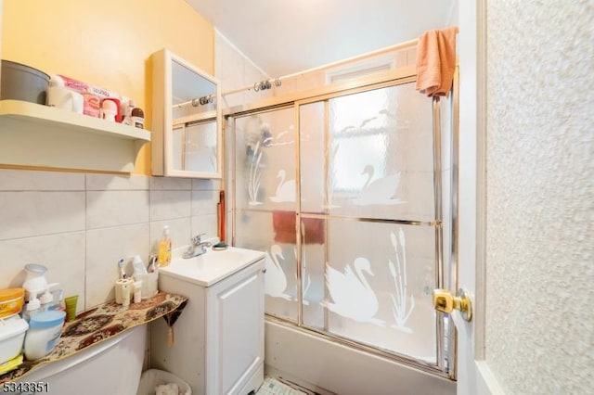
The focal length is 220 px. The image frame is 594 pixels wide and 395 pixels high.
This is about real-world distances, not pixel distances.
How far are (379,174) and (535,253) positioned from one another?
1.00 metres

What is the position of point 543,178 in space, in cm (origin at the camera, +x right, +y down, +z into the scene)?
(30, -2, 26)

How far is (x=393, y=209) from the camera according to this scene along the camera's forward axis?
1.22 metres

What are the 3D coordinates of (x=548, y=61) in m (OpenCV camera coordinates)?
(0.30, -0.16, 0.26)

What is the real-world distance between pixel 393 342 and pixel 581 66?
1.43m

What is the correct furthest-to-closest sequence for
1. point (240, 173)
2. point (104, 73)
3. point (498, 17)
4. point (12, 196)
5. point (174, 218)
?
point (240, 173) > point (174, 218) > point (104, 73) > point (12, 196) > point (498, 17)

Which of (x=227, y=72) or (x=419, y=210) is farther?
(x=227, y=72)

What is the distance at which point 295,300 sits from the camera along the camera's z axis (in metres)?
1.52

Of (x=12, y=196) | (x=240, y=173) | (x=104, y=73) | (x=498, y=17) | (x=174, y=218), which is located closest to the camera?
(x=498, y=17)

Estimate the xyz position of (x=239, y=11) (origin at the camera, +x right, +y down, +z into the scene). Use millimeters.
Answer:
(-398, -1297, 1509)

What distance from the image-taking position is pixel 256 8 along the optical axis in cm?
148

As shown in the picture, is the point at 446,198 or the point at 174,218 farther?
the point at 174,218

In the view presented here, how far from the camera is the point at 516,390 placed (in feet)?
1.01

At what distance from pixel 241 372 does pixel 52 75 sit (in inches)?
64.1

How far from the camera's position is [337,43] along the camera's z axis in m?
1.82

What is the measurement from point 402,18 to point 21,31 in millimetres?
2050

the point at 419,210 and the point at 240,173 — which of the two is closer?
the point at 419,210

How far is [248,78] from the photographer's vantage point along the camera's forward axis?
204cm

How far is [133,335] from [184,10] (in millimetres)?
1895

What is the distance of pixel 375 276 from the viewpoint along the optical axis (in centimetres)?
128

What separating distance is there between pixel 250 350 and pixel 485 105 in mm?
1551

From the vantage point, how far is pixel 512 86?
12.8 inches

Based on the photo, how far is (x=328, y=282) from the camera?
1.42 meters
